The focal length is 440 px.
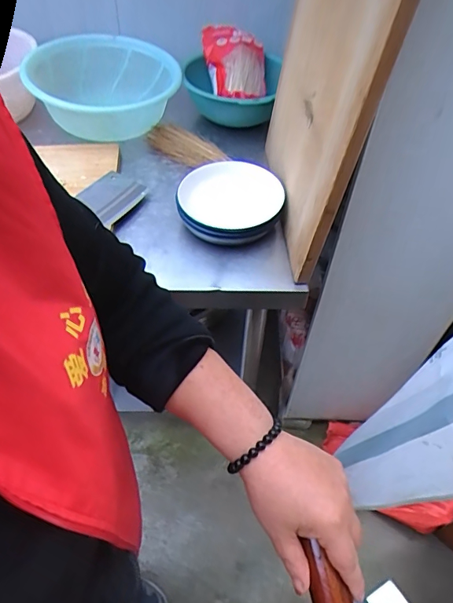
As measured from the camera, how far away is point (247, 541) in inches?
46.90

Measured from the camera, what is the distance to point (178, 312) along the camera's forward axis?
424 millimetres

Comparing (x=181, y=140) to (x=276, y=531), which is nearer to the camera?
(x=276, y=531)

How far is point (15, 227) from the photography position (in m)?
0.23

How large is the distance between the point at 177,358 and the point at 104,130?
2.684 feet

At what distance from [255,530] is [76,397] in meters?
1.12

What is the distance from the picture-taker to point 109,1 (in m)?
1.32

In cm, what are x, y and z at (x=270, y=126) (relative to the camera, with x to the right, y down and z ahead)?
(10.2, -40.8, 102.8)

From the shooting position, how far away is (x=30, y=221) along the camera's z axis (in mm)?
232

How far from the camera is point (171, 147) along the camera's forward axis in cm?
103.3

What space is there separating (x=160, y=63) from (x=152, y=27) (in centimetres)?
28.7

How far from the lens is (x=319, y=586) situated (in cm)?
35.6

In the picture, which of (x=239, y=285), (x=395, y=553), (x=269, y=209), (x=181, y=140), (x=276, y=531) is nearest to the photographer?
(x=276, y=531)

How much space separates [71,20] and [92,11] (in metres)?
0.08

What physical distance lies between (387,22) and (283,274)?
0.42 metres

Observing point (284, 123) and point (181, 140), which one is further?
point (181, 140)

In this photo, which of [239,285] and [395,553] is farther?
[395,553]

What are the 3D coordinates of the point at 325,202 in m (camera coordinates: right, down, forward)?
(0.145, -0.145, 0.648)

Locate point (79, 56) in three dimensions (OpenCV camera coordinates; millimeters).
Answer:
(-390, -654, 1172)

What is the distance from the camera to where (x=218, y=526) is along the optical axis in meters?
1.22

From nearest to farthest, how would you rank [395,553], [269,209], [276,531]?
[276,531]
[269,209]
[395,553]

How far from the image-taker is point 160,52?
114.0 centimetres

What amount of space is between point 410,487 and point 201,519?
0.60 metres
